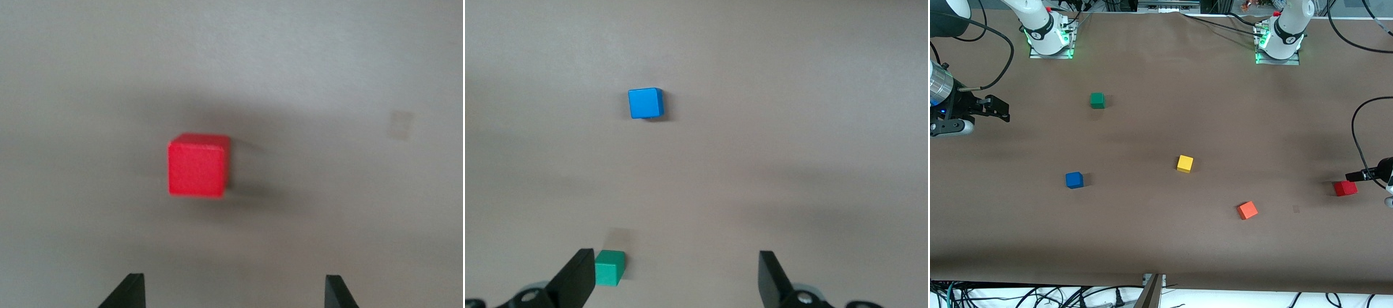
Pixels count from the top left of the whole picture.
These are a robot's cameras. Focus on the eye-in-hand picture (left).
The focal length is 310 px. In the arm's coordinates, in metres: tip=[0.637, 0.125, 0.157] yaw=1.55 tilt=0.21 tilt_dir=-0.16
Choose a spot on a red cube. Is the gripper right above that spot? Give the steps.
Red cube: at (197, 167)
Going straight down, the gripper lands at: (249, 179)
Error right in the image ≈ -0.042 m
Error up in the image ≈ 0.029 m
Image right, in the arm's axes = (cos(yaw), sin(yaw)) = (cos(1.55), sin(1.55)) = (0.021, 1.000)
Image up, in the arm's axes = (-sin(yaw), cos(yaw)) = (-1.000, 0.021)
Move = error right × image right + error up × image up = -0.042 × (0.021, 1.000) + 0.029 × (-1.000, 0.021) = (-0.030, -0.041) m
New position = tip + move = (0.637, 0.125) + (-0.030, -0.041) = (0.607, 0.084) m
Distance to move = √((-0.030)² + (-0.041)²) = 0.051 m
Lined up (within 0.02 m)? 0.051 ≥ 0.02, so no
